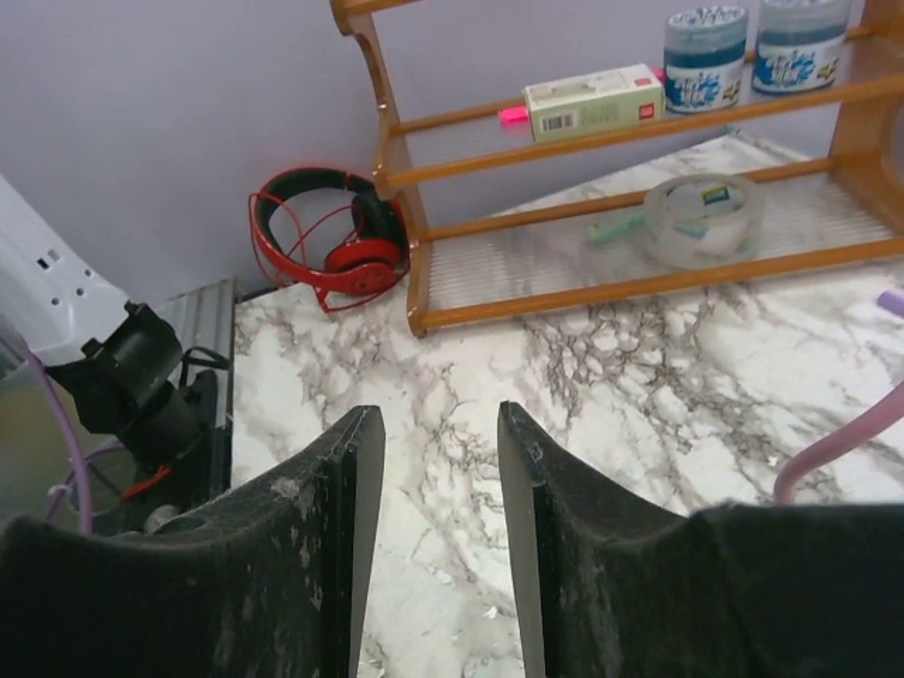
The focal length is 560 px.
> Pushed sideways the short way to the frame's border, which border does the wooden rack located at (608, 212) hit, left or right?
Right.
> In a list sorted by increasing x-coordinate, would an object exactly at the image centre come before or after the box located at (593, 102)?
Before.
